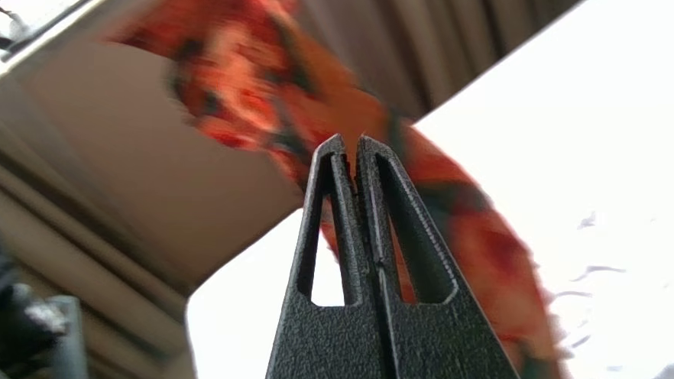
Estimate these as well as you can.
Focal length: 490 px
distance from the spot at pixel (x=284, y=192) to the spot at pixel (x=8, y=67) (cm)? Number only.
103
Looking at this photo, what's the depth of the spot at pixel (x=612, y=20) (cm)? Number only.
106
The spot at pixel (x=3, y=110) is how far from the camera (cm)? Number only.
132
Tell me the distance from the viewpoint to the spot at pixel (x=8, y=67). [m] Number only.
1.33
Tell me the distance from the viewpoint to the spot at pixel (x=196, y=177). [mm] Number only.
1753
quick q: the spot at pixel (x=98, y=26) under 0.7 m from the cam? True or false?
False
